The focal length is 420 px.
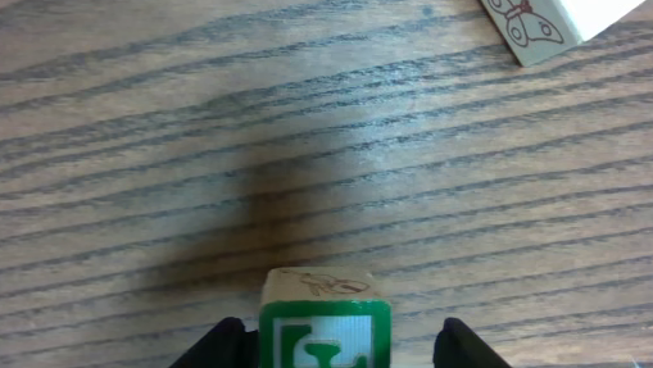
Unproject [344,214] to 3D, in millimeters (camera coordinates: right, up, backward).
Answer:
(5, -9, -123)

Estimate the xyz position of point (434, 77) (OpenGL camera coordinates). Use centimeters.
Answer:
(3.2, 3.1, -12.3)

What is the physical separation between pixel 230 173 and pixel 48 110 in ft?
0.174

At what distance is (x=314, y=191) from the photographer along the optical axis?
122 millimetres

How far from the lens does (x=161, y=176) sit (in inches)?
4.69

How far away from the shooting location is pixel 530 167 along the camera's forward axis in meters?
0.125

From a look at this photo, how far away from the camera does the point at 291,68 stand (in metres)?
0.120

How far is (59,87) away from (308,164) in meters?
0.072

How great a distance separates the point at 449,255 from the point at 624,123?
68 millimetres

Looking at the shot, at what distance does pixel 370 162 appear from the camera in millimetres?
123

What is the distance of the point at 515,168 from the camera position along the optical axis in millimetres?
125

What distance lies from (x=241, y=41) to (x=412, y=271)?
83mm

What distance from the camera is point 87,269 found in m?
0.119

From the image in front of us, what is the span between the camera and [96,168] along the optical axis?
118mm

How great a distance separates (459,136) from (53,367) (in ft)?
0.449

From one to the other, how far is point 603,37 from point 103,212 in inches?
6.16

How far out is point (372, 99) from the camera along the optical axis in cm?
12.2

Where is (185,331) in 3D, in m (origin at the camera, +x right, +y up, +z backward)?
(-0.041, -0.043, -0.121)
